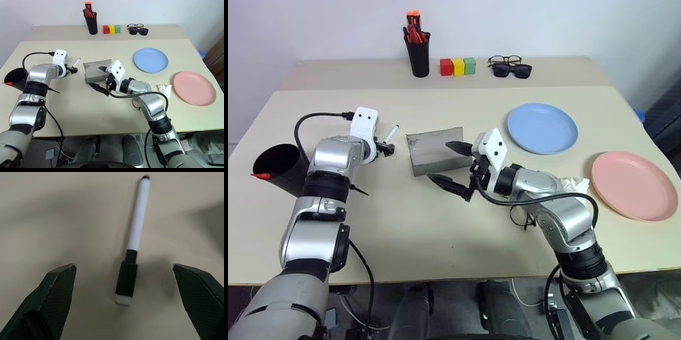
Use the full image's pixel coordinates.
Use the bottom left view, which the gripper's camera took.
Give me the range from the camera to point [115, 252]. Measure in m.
It's about 0.120 meters away.

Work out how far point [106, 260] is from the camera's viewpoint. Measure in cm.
Estimated at 11.9 centimeters.

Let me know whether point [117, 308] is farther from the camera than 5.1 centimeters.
Yes

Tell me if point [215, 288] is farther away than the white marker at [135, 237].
No

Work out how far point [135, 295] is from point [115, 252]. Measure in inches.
Estimated: 1.5 inches.

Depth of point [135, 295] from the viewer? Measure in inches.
Roughly 4.2 inches.

